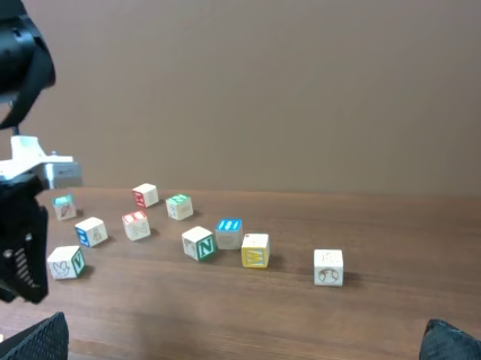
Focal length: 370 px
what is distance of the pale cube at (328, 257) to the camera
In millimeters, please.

397 millimeters

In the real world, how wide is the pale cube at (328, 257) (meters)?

0.030 meters

